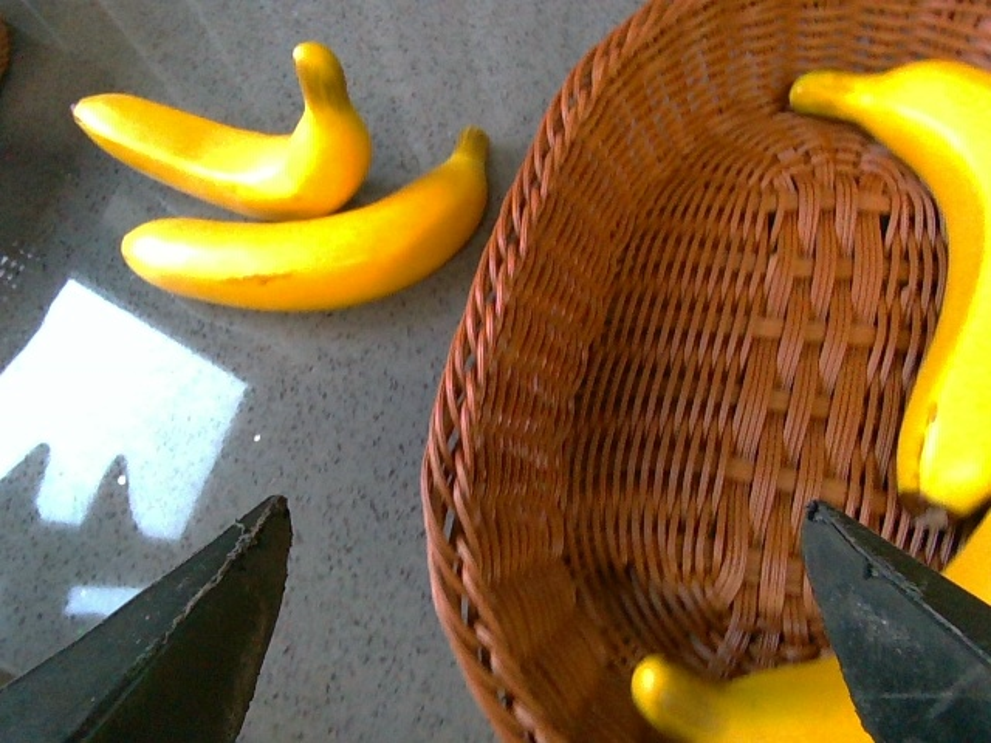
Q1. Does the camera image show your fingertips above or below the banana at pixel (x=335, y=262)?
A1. below

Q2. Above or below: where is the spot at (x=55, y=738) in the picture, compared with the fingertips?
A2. below

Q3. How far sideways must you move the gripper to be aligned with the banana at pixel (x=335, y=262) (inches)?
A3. 3.0 inches left

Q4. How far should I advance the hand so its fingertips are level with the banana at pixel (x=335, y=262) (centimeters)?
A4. 17.6 centimeters

